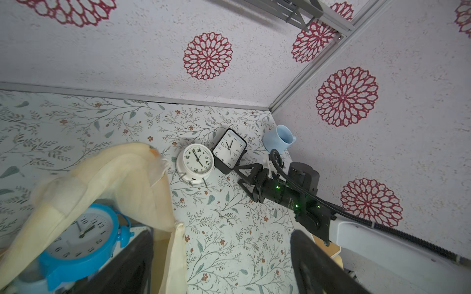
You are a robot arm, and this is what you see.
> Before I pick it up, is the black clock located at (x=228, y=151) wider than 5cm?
Yep.
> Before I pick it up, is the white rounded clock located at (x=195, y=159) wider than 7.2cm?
Yep.
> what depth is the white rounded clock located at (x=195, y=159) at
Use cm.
49.5cm.
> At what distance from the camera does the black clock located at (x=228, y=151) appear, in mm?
569mm.
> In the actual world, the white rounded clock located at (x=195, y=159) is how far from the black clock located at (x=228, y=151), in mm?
126mm.
